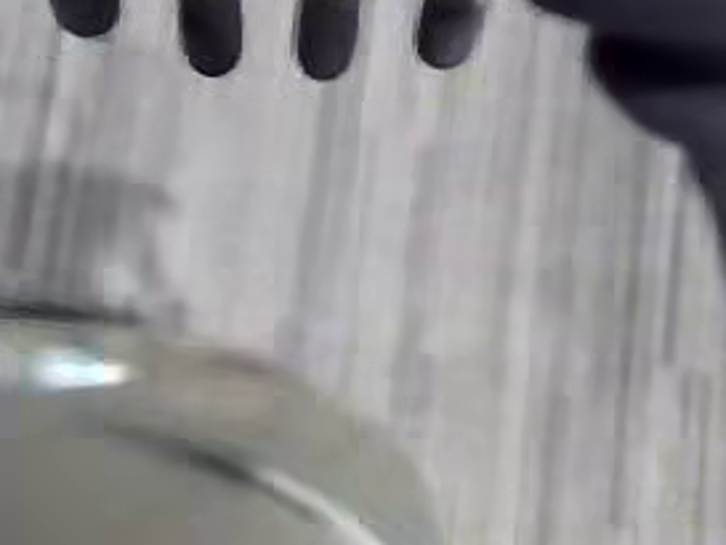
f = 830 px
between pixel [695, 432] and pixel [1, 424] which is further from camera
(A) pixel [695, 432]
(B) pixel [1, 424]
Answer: (A) pixel [695, 432]
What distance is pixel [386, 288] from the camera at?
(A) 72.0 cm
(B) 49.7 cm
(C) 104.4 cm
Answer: (A) 72.0 cm
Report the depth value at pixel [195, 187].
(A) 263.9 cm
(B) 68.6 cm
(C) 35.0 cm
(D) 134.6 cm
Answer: (B) 68.6 cm
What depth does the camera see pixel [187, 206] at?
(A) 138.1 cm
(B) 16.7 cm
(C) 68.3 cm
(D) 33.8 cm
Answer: (C) 68.3 cm
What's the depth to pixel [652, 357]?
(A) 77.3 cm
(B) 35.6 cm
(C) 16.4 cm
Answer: (A) 77.3 cm
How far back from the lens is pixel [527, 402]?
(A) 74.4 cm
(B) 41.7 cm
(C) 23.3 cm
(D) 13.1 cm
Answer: (A) 74.4 cm
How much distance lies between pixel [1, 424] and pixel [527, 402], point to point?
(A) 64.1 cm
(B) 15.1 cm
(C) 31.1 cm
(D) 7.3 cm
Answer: (A) 64.1 cm
